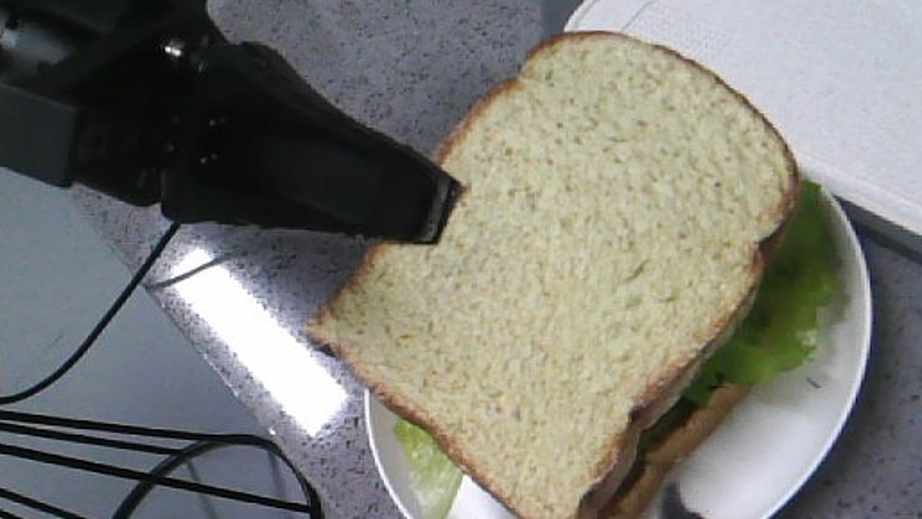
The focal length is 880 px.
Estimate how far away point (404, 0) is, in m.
0.48
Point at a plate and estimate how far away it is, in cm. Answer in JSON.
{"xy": [788, 422], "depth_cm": 27.8}
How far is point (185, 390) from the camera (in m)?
1.50
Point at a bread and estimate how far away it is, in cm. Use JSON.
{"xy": [596, 257], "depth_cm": 27.7}
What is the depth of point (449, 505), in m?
0.32
